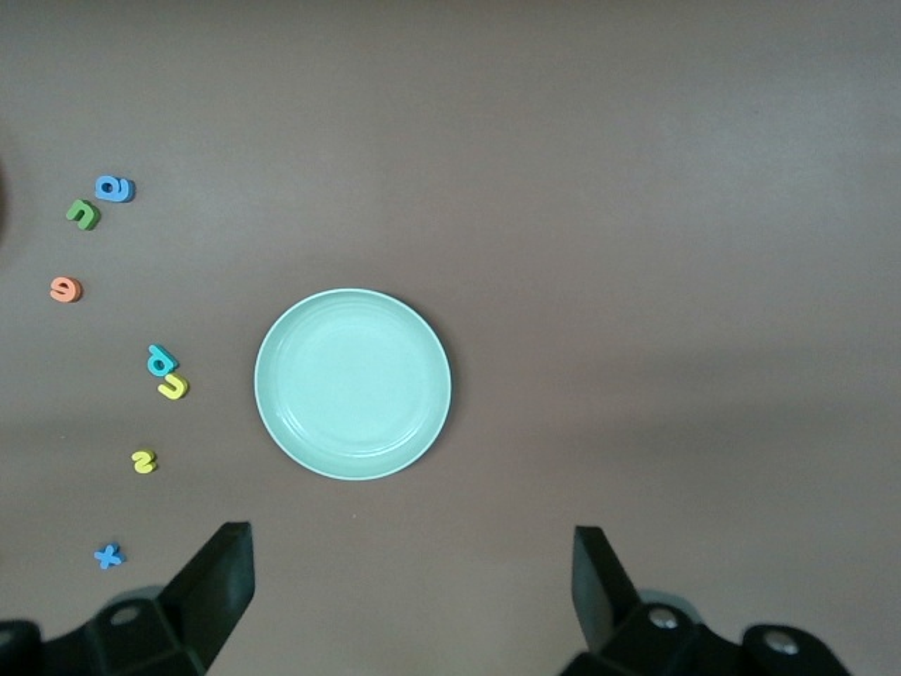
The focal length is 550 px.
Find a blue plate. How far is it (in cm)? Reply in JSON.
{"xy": [352, 379], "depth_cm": 56.9}
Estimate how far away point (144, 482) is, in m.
0.595
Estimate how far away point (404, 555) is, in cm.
60.3
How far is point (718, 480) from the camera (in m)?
0.583
